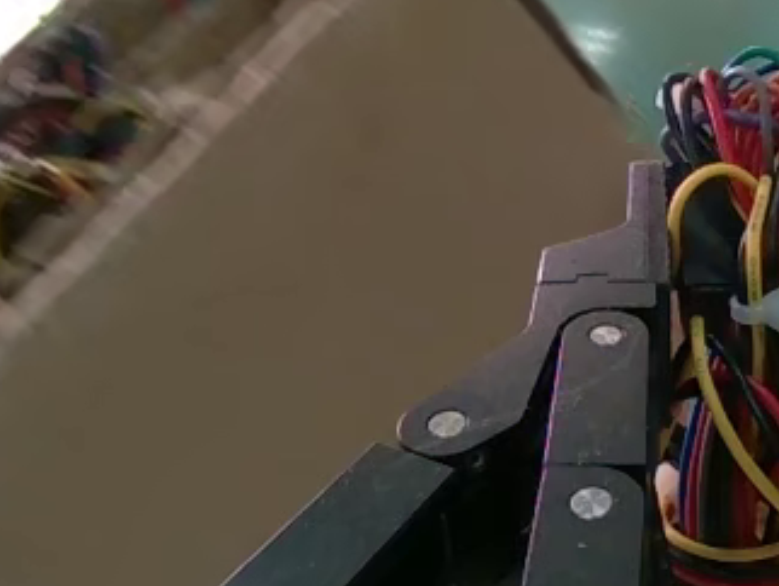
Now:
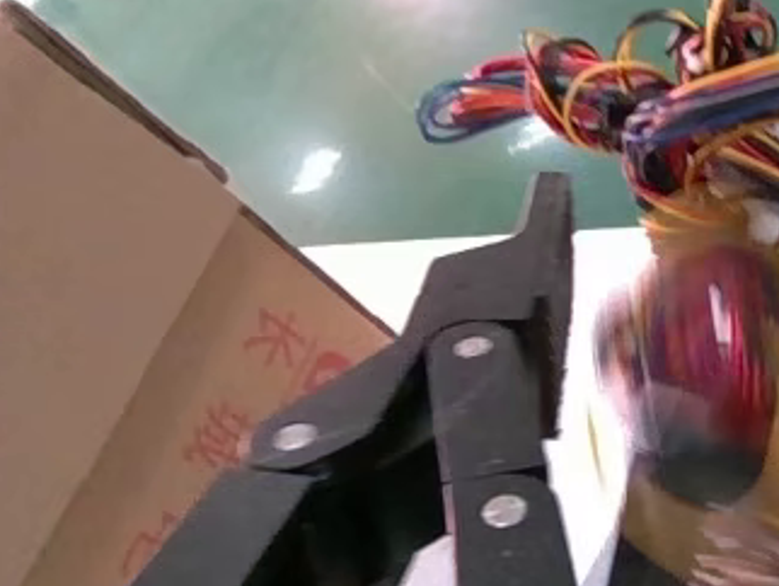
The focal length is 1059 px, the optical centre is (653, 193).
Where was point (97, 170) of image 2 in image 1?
[508, 95]
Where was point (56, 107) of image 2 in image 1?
[482, 16]
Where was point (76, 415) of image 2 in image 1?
[435, 368]
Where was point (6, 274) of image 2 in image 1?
[398, 200]
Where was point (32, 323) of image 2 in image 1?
[413, 259]
